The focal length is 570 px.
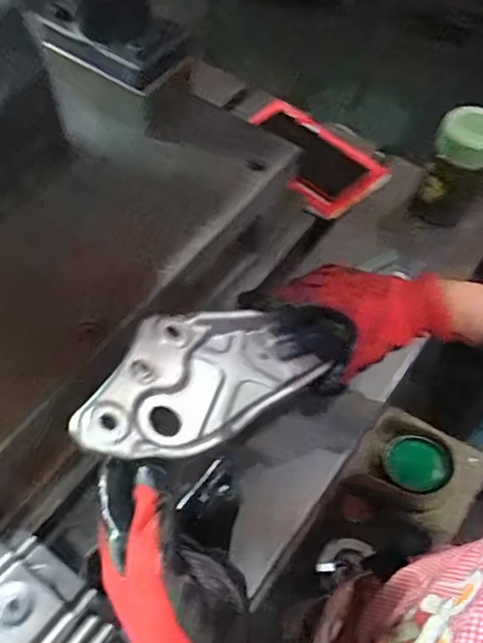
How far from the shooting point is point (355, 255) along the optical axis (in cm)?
72.8

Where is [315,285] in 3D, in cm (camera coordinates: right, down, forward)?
(6.3, -3.0, 49.7)

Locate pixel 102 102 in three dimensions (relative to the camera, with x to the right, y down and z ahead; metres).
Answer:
(-0.144, -0.226, 0.615)

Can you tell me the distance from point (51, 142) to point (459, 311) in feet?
1.279

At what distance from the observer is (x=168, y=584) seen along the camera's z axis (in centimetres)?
28.1

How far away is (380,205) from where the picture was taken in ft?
2.401

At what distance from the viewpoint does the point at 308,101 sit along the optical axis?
1291 millimetres

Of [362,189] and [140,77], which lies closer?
[140,77]

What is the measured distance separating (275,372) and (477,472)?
35.2cm

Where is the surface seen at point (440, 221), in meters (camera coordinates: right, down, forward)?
(0.248, -0.124, 0.737)

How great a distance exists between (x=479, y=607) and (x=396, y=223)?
53.5 cm

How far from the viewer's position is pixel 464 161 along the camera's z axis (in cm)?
65.6

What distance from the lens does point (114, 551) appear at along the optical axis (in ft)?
1.044

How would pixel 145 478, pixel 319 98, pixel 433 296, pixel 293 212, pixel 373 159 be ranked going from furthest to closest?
1. pixel 319 98
2. pixel 373 159
3. pixel 293 212
4. pixel 433 296
5. pixel 145 478

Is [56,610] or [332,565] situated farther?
[332,565]

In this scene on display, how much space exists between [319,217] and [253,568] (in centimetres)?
42.6

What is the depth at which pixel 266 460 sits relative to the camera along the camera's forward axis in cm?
55.1

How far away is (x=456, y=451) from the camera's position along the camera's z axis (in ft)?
2.268

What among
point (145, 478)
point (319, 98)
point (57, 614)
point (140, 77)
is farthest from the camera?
point (319, 98)

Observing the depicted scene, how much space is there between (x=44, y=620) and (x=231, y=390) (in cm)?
21.2

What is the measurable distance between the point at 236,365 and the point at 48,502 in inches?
8.41

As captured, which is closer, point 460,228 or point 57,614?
point 57,614

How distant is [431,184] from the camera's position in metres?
0.714
